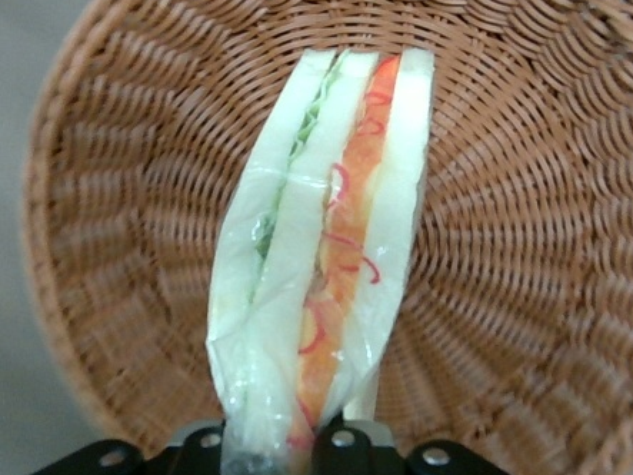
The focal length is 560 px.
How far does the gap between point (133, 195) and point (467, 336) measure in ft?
0.59

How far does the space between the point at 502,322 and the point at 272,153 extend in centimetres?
15.9

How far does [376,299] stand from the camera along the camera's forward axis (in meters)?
0.14

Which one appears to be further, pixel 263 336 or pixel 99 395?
pixel 99 395

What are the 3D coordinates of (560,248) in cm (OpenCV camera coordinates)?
(11.3, 0.5, 25.3)

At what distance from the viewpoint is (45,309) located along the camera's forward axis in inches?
10.06

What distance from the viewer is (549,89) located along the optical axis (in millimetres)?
243

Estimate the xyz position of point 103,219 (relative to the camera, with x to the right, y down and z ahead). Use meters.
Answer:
(-0.102, -0.009, 0.270)

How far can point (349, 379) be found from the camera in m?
0.13

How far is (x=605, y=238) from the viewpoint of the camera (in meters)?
0.25

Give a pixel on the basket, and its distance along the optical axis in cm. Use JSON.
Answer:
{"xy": [560, 225], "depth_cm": 25.1}

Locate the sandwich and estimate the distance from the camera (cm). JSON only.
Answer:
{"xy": [329, 242], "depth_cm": 14.5}

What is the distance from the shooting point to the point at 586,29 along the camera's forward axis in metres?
0.20

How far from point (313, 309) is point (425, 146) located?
0.06m

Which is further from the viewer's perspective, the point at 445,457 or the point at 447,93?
the point at 447,93

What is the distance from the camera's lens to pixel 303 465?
4.76 inches

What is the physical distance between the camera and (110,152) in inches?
10.25

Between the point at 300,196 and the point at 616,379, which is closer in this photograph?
the point at 300,196
